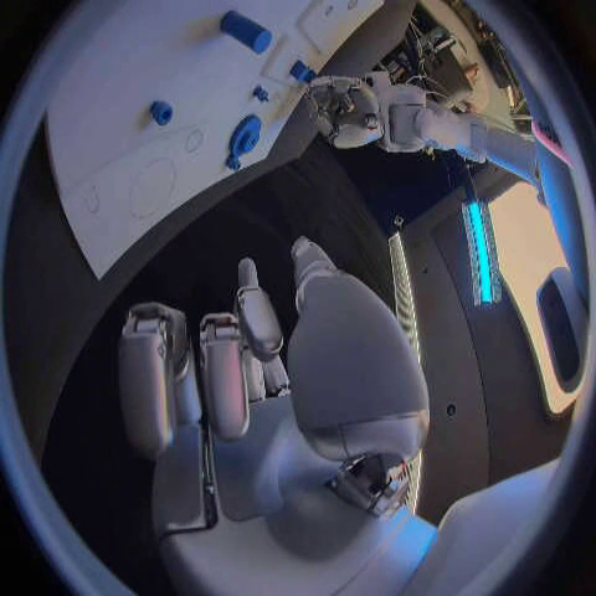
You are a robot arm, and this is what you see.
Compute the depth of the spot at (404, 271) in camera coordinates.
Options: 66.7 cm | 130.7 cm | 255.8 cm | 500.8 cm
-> 255.8 cm
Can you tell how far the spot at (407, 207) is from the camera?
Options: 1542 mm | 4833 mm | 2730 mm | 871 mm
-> 2730 mm
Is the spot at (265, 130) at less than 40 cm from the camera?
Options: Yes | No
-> Yes
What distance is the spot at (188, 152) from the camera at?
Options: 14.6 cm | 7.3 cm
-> 14.6 cm
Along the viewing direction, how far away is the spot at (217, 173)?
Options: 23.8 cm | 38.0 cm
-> 23.8 cm
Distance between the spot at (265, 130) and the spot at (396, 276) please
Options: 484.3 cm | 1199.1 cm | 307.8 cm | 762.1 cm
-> 307.8 cm
